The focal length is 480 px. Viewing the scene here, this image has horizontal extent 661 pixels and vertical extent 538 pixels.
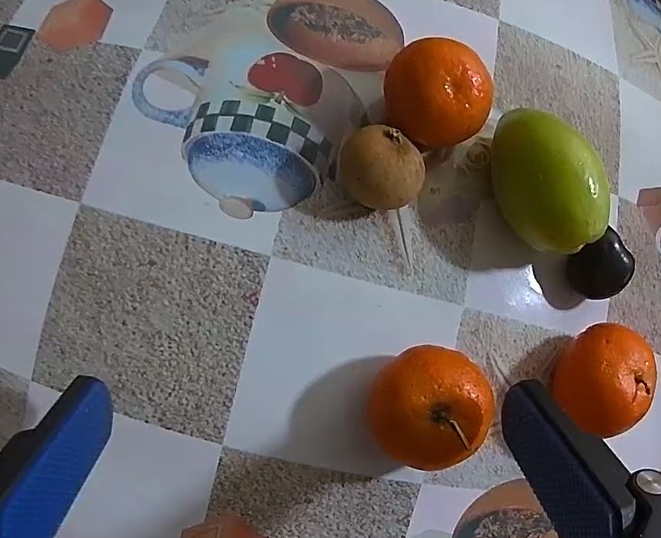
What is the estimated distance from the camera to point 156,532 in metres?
0.126

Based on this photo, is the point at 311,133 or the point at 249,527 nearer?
the point at 249,527

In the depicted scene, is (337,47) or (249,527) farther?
(337,47)

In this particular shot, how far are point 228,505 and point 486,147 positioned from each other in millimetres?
150

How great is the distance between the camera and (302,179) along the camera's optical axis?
0.150 meters

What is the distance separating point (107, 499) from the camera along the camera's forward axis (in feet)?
0.411

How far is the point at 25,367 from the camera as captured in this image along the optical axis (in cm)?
12.7

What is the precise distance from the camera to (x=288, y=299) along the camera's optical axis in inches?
5.69

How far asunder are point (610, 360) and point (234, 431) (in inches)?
4.68

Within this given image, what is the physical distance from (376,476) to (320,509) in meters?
0.021

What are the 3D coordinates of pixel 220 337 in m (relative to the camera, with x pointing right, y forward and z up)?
(-0.033, 0.139, -0.021)

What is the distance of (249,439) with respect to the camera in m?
0.136

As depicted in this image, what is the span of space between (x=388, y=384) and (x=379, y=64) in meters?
0.111

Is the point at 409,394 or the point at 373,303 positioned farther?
the point at 373,303

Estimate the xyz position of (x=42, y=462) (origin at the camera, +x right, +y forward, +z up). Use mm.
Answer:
(-54, 72, -38)

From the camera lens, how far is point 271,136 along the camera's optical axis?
0.494 ft

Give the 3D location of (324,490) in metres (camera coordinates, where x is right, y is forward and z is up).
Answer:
(-0.001, 0.137, -0.070)

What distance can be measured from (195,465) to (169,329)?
0.043 meters

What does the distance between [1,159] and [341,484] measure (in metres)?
0.159

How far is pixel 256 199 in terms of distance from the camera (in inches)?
5.79

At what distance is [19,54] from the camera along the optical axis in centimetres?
13.9
